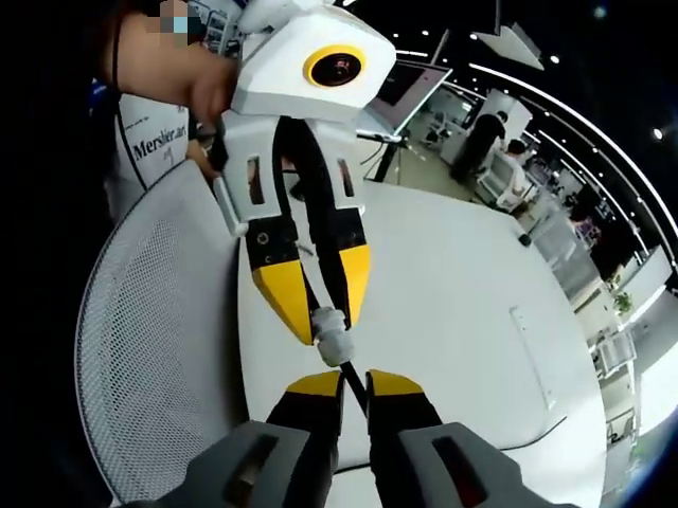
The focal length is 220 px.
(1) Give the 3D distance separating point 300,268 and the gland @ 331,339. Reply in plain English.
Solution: Straight line: 40 mm.
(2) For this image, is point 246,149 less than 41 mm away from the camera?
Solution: no
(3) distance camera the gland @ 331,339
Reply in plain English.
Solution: Its depth is about 113 mm.
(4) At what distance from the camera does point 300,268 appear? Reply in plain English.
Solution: Approximately 109 mm.
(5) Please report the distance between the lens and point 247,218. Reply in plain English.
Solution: Roughly 96 mm from the viewpoint.
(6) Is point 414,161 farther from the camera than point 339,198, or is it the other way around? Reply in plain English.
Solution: Point 414,161 is further away.
